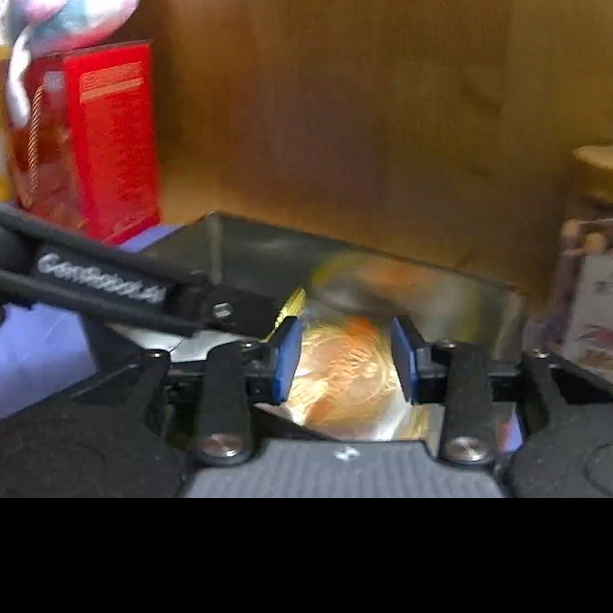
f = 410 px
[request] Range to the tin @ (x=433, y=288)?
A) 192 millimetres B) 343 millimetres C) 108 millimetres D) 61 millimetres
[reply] A
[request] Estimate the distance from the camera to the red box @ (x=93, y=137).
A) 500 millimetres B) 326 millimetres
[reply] B
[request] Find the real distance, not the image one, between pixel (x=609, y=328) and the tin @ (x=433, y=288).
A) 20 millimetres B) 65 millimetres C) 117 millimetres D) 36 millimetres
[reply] C
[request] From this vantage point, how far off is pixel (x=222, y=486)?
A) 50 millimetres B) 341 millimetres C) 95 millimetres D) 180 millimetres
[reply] A
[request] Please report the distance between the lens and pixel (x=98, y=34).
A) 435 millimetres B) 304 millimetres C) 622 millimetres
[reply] B
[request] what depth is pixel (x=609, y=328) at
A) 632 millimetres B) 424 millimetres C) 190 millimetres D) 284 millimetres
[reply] C
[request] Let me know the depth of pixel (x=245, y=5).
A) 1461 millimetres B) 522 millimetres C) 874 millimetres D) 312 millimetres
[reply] D
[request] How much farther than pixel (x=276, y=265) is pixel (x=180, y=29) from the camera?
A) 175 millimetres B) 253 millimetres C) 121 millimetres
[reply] C
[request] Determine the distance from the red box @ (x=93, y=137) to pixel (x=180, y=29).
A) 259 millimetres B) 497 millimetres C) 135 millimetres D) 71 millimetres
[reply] C
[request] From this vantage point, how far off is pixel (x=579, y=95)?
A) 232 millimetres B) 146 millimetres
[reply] A
